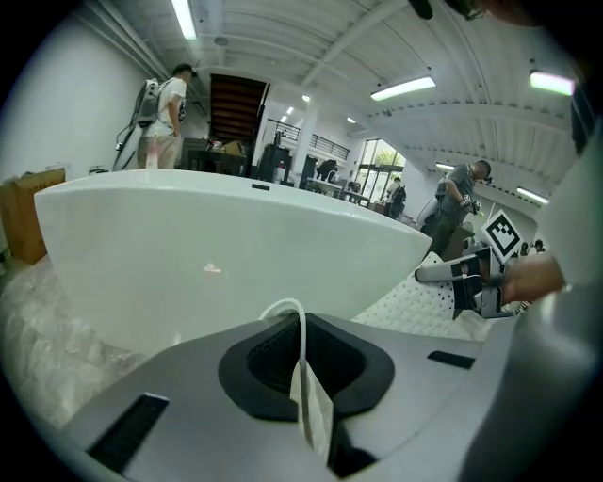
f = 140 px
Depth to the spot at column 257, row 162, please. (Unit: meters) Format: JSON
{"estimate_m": 3.04}
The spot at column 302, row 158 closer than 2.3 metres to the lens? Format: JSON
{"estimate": false}
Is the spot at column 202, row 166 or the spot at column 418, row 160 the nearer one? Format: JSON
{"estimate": "spot at column 202, row 166"}
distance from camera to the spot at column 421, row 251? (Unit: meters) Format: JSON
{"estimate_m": 0.58}
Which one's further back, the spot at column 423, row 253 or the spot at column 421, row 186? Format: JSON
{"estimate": "spot at column 421, row 186"}
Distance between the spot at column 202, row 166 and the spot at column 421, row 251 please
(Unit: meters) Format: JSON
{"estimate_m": 3.45}
